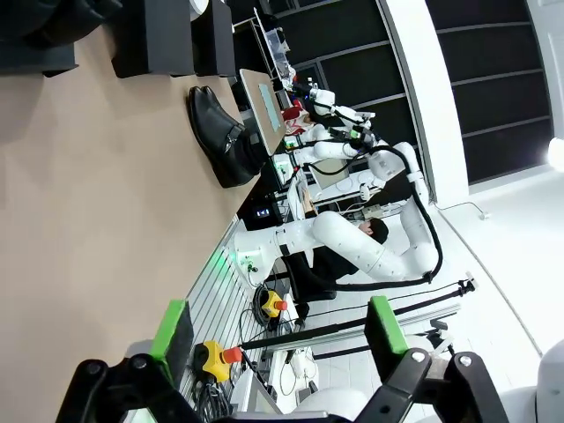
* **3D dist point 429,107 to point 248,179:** 3.5m
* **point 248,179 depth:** 0.8m
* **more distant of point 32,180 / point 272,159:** point 272,159
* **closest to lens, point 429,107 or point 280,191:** point 280,191
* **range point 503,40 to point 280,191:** 3.6m
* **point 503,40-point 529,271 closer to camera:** point 529,271
